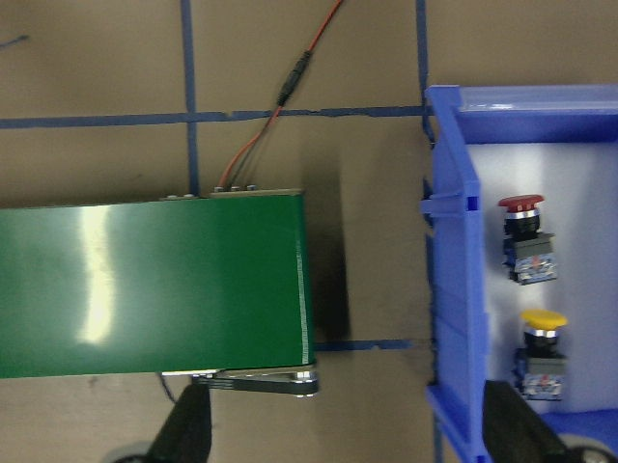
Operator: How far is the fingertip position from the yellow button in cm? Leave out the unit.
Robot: 31.2
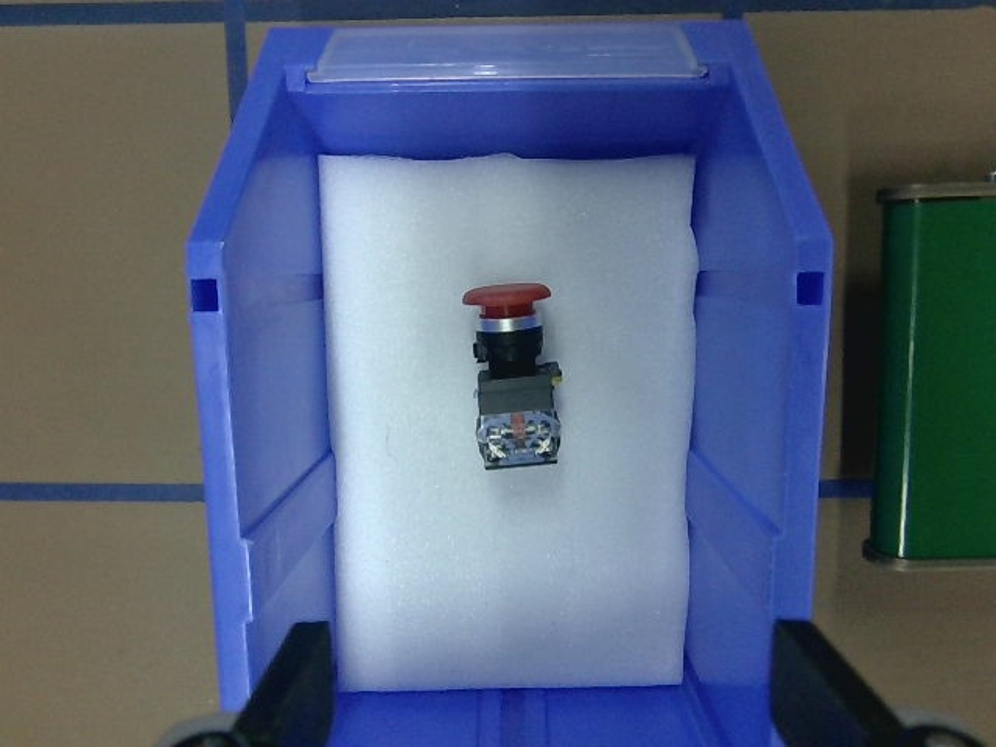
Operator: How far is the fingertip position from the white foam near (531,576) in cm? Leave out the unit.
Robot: 19.5
